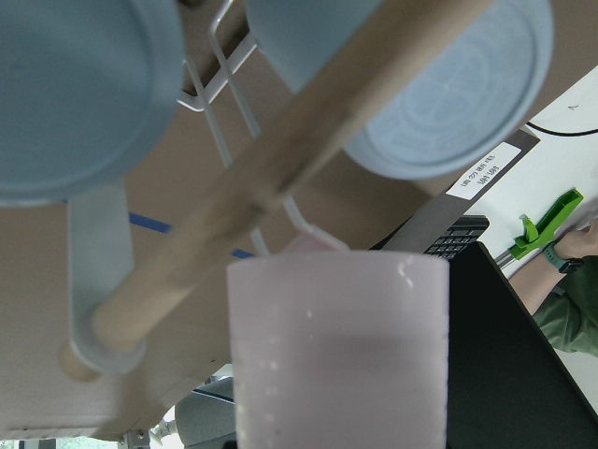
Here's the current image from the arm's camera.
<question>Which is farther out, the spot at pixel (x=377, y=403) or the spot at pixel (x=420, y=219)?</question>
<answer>the spot at pixel (x=420, y=219)</answer>
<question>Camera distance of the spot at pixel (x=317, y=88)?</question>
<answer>around 77 millimetres</answer>
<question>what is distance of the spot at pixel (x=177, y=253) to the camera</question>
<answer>around 93 millimetres</answer>
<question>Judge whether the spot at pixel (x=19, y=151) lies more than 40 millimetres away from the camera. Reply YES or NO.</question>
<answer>YES</answer>
